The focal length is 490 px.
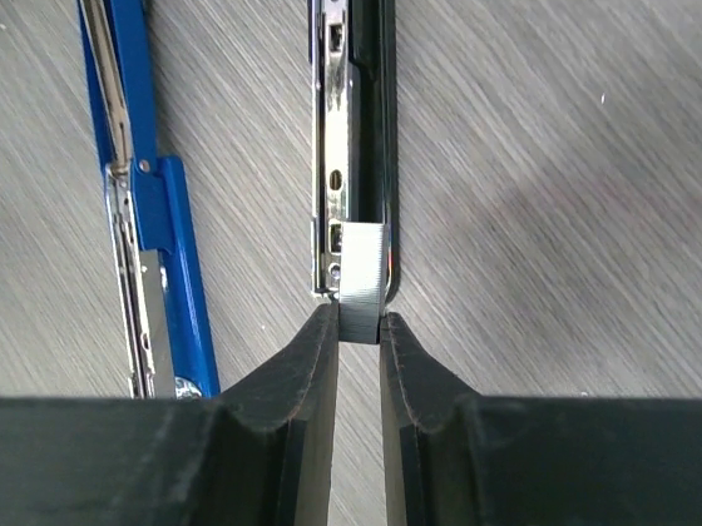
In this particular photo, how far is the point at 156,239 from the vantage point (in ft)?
0.808

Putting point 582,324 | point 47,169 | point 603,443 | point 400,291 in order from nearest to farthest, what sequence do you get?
point 603,443 < point 582,324 < point 400,291 < point 47,169

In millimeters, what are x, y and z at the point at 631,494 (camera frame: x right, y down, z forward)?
(17, 14, 30)

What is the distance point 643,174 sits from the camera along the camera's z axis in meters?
0.179

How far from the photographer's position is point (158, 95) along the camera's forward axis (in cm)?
25.8

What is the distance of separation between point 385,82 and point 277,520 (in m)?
0.178

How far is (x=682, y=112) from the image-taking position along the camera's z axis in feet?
0.562

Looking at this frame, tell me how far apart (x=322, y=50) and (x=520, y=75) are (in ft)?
0.260

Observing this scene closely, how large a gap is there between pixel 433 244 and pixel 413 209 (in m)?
0.018

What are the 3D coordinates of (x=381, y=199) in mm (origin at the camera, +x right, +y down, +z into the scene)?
(13, -27, 207)

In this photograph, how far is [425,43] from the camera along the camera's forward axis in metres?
0.202

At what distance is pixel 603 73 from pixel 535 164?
0.133ft

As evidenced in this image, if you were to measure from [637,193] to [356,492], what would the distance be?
19.0cm

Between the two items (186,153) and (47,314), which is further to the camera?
(47,314)

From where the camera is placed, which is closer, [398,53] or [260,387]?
[260,387]

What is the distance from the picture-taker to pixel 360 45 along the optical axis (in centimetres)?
18.8

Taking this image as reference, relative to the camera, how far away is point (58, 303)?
312mm

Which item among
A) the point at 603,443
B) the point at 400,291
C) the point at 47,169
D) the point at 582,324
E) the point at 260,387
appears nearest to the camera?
the point at 603,443

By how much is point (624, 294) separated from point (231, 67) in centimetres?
20.4

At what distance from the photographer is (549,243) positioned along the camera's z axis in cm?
19.5

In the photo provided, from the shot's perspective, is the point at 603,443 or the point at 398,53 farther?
the point at 398,53

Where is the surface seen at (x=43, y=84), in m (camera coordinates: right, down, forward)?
(-0.179, -0.104, 0.289)

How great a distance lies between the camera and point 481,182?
7.94 inches
